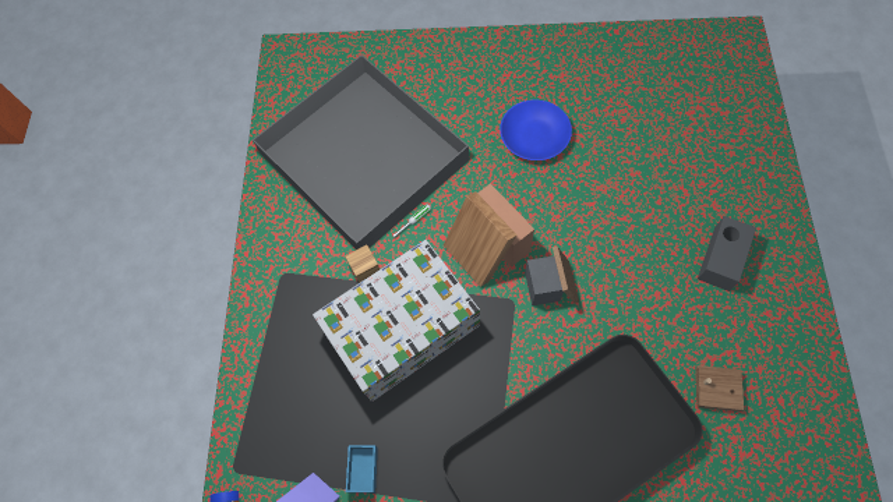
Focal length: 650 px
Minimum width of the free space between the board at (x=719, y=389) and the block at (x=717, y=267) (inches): 6
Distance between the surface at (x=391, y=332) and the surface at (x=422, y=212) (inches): 11
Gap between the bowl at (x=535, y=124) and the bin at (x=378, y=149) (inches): 3
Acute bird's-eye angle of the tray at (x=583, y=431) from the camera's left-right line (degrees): 32
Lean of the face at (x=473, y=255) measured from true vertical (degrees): 26
